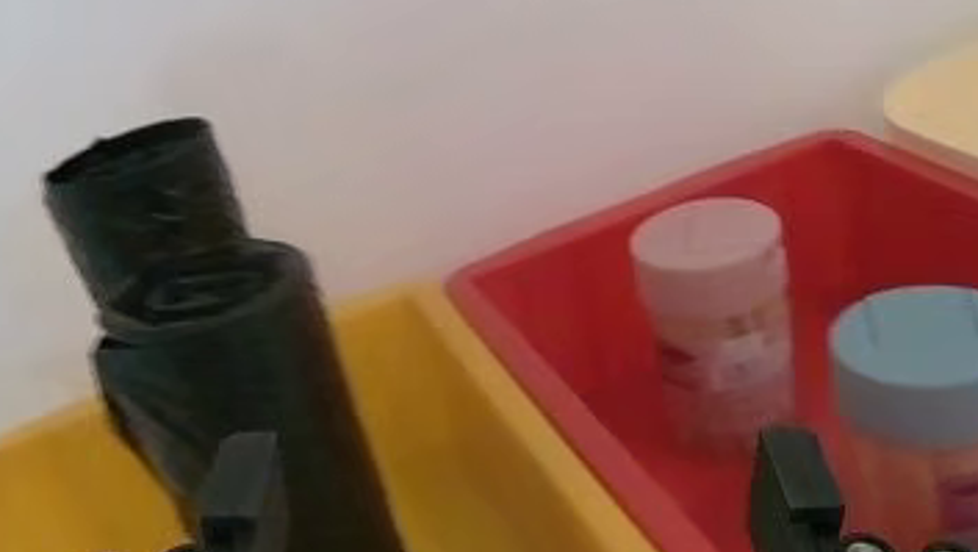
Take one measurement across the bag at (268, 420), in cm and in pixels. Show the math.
Real size ≈ 4.7 cm
Edge pixels: (145, 463), (349, 392)
Size in the image = √((349 − 145)² + (463 − 392)²) = 216 px
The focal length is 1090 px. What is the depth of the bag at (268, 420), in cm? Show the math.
Depth = focal length × real size / size in the image = 1090 × 4.7 / 216 = 23.7 cm
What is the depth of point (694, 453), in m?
0.419
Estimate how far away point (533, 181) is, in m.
0.462
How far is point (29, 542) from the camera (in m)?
0.395
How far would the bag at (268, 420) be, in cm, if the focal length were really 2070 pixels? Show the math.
Depth = focal length × real size / size in the image = 2070 × 4.7 / 216 = 45.0 cm
